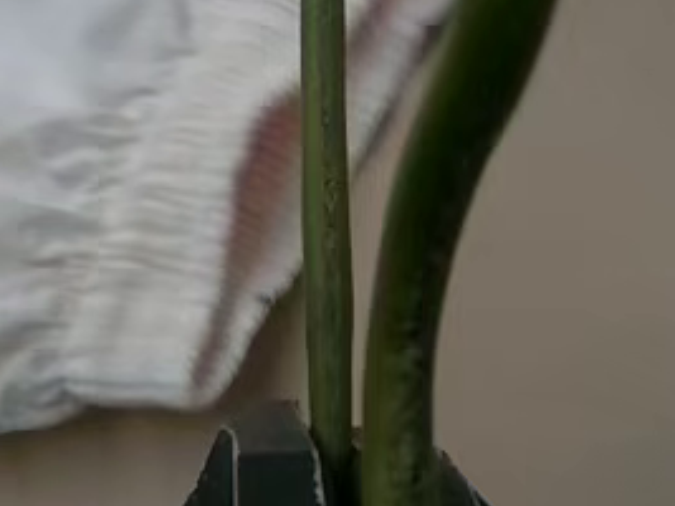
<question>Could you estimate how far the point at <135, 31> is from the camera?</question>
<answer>The point at <135, 31> sits about 20.9 centimeters away.</answer>
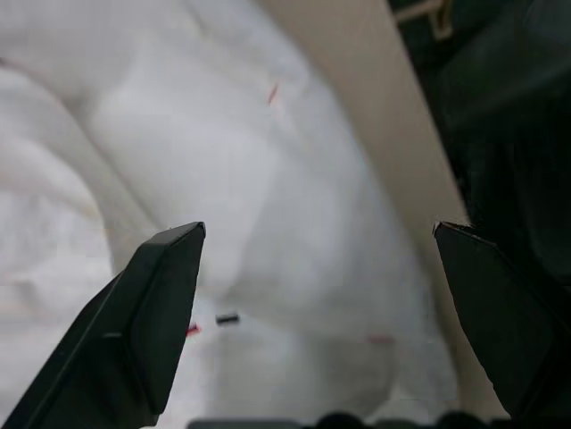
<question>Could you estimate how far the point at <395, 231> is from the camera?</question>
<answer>The point at <395, 231> sits about 12.6 centimeters away.</answer>
